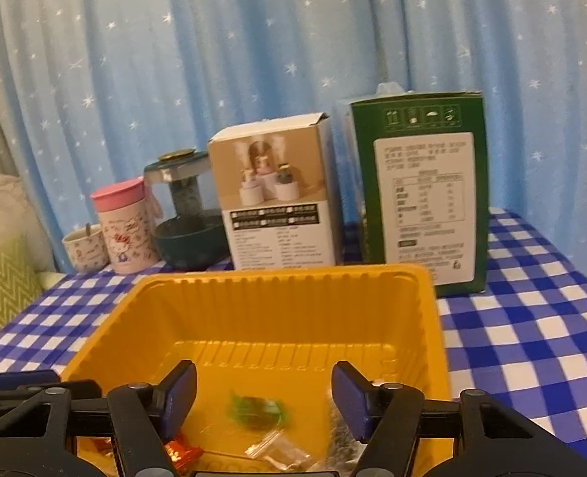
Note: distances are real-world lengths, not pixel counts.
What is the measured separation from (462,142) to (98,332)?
0.362 metres

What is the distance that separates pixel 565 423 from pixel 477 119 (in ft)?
0.861

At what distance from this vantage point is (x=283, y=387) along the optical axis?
28.7cm

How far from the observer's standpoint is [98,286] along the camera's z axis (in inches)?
21.02

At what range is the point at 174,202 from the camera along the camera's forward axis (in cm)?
53.9

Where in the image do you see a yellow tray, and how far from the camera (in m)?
(265,303), 0.328 m

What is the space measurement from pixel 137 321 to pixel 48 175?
103.5cm

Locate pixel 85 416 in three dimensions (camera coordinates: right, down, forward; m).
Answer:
(-0.049, 0.042, 0.073)

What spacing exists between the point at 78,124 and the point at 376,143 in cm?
91.6

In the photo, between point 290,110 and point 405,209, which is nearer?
point 405,209

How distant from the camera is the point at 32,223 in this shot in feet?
3.657

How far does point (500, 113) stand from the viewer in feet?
1.857

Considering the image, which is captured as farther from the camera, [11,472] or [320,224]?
[320,224]

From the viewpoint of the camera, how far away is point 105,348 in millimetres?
279

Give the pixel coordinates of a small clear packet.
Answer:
(280, 452)

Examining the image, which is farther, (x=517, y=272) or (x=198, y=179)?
(x=198, y=179)

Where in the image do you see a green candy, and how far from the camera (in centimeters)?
[258,409], 25.8 centimeters

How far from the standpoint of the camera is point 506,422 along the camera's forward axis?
70 millimetres

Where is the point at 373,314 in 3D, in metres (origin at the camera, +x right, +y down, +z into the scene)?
(0.068, 0.063, 0.309)

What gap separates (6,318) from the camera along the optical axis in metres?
0.905
